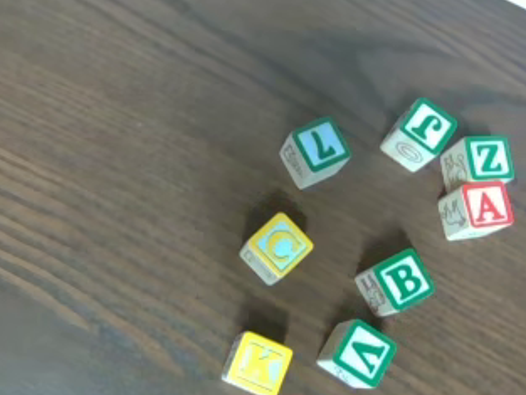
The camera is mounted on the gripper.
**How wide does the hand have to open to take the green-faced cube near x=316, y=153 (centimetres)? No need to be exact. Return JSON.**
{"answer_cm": 4}

